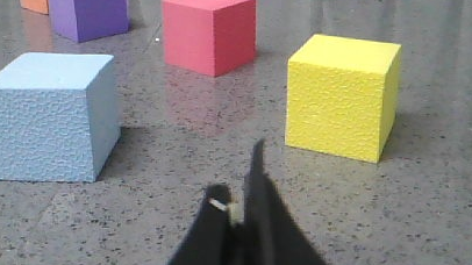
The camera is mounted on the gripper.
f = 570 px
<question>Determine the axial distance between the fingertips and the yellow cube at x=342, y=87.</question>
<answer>22.2 centimeters</answer>
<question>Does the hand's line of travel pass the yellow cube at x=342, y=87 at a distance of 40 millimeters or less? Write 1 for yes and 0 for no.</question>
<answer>0</answer>
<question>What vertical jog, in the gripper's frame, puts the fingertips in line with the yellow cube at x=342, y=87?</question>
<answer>down by 6.1 centimeters</answer>
